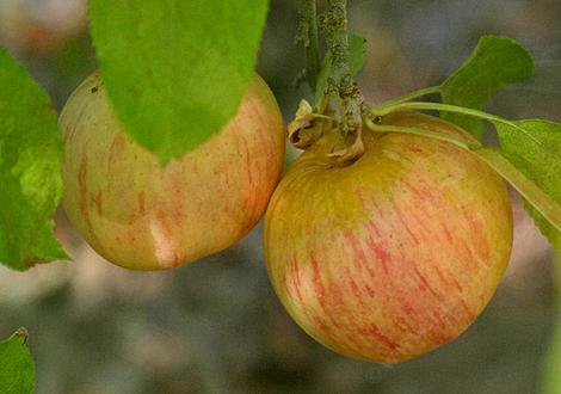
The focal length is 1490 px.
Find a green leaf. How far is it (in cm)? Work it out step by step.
Pixel: (485, 78)
Edge pixels: (445, 118), (517, 43)
Size in pixels = √((517 − 445)² + (118 − 43)²) = 104 px
Physical size ≈ 3.3 cm
Depth = focal length × physical size / size in pixels = 1490 × 3.3 / 104 = 47.3 cm
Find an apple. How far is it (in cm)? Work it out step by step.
Pixel: (388, 241)
Edge pixels: (278, 294), (503, 186)
Size in pixels = √((503 − 278)² + (294 − 186)²) = 250 px
Physical size ≈ 7.0 cm
Depth = focal length × physical size / size in pixels = 1490 × 7.0 / 250 = 41.7 cm
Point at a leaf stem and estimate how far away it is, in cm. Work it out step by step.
Pixel: (411, 96)
Edge pixels: (376, 109), (439, 87)
Size in pixels = √((439 − 376)² + (109 − 87)²) = 67 px
Physical size ≈ 2.0 cm
Depth = focal length × physical size / size in pixels = 1490 × 2.0 / 67 = 44.5 cm
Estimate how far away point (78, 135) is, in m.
0.424
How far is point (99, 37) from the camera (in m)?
0.333
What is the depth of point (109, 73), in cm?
33.0
